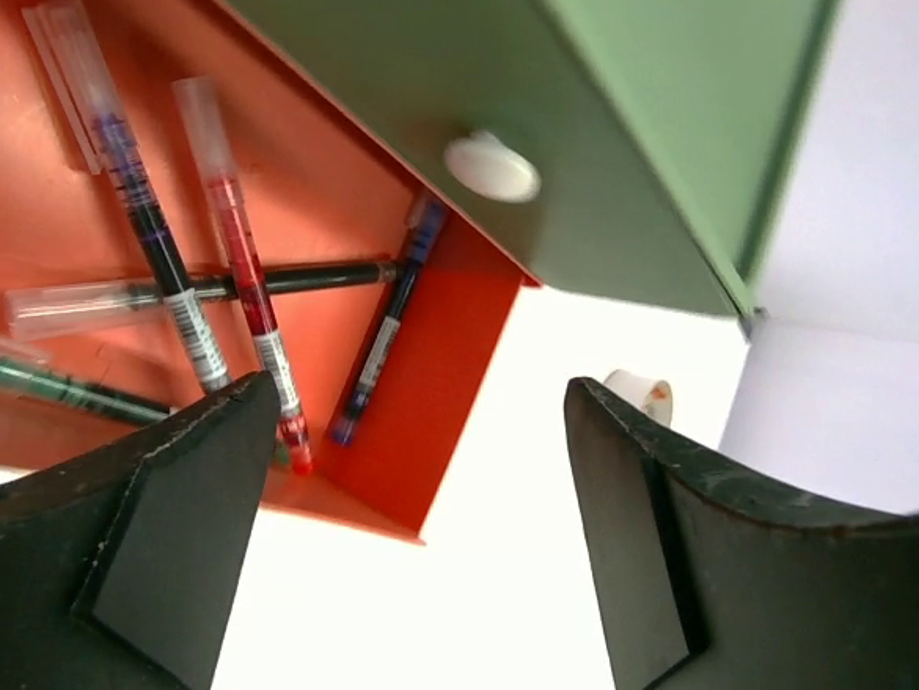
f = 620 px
The side-to-side move that centers the gripper on the red pen @ [195, 93] is 0.069 m left.
The blue pen @ [429, 222] sits 0.133 m from the gripper's fingertips.
The lateral move that lines the hand up with the orange drawer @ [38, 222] is 0.106 m left.
The camera sees the red pen @ [195, 93] at a depth of 0.185 m.
The approach depth from the fingertips to the orange drawer is about 0.045 m.
